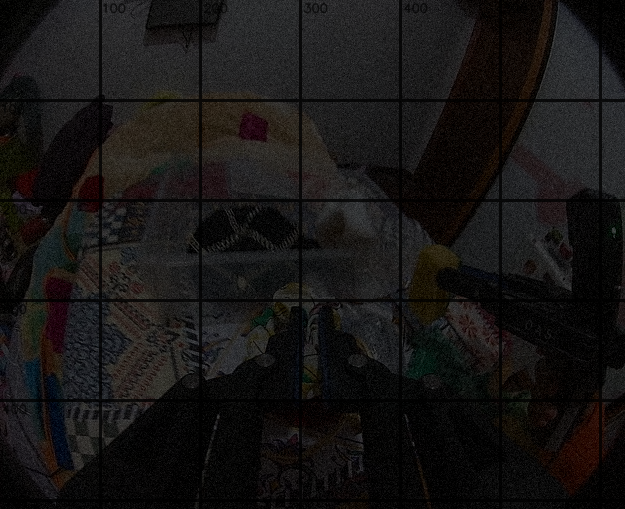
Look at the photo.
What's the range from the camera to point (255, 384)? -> around 67mm
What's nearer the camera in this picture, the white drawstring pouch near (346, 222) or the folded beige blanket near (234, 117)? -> the white drawstring pouch
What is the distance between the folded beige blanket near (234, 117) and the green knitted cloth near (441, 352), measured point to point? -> around 678mm
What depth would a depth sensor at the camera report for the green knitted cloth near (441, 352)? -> around 191mm
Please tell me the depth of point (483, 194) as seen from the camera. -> around 1009mm
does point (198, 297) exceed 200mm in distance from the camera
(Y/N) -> N
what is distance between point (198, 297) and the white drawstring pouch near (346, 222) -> around 126mm
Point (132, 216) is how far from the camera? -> around 240mm
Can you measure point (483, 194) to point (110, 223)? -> around 1418mm
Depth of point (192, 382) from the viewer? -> around 64mm
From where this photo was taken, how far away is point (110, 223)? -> around 216mm
